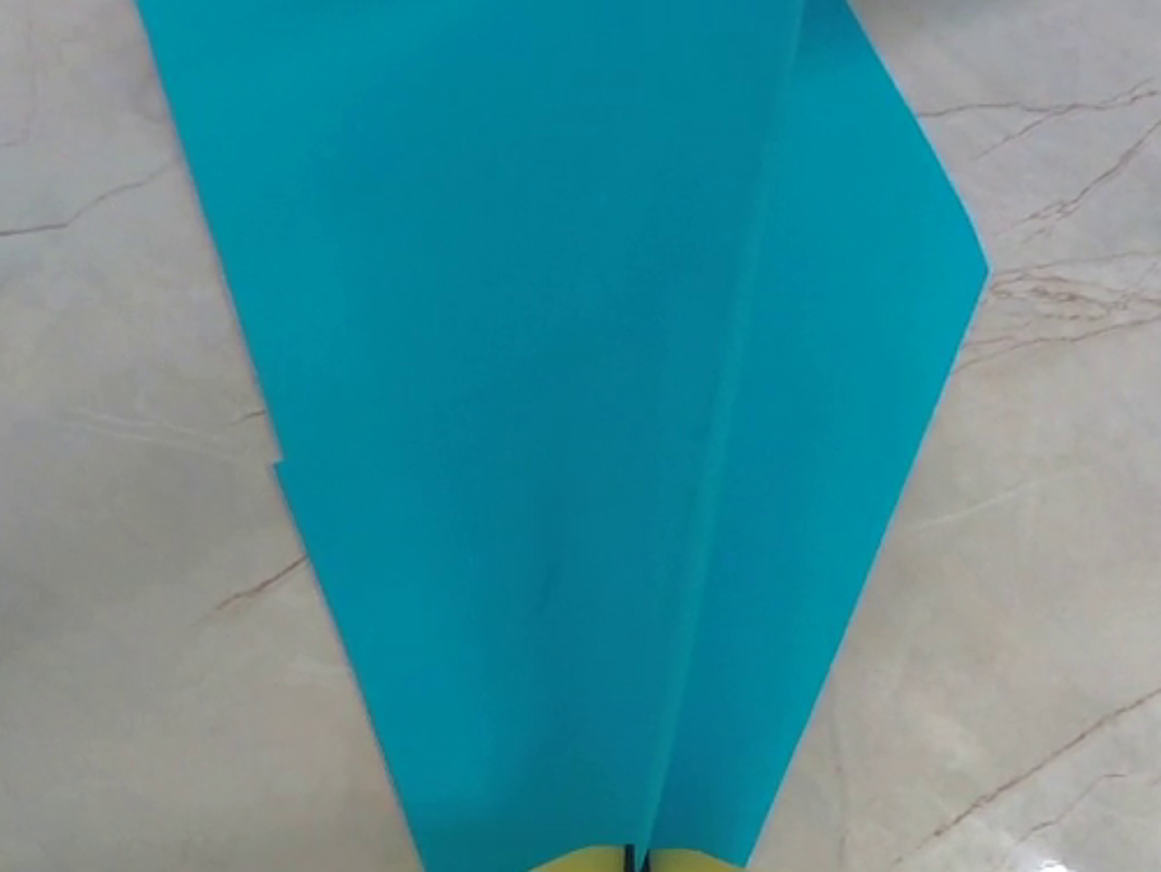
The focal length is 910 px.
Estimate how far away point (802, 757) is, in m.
0.106
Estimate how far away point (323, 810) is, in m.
0.096
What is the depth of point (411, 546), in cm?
10.3
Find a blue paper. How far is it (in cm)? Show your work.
Location: (605, 279)
Endpoints: (282, 475), (981, 267)
Span in the image = sqrt((981 - 282)**2 + (475 - 267)**2) = 729 px
Physical span ~ 9.5 cm
Distance from the camera = focal length * physical span / span in the image = 910 * 9.5 / 729 = 11.9 cm
